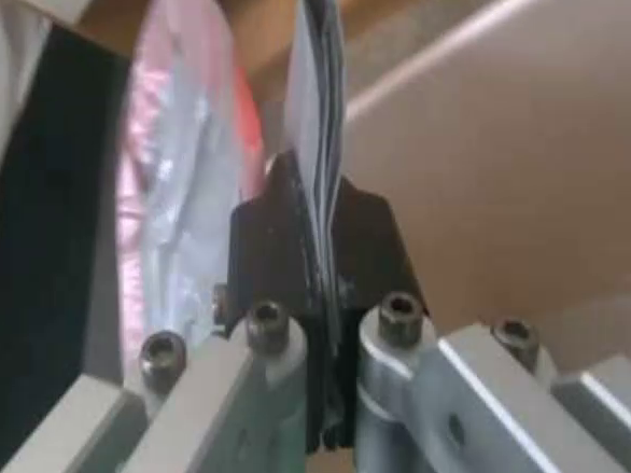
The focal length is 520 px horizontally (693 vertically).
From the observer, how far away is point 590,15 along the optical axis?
174mm

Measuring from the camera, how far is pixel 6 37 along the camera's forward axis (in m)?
0.598

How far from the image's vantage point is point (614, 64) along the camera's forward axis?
19.3cm

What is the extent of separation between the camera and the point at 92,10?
23.73 inches

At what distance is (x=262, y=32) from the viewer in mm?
660

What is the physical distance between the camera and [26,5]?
0.543m

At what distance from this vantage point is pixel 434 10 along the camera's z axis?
559 millimetres

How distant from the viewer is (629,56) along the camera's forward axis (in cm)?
18.8
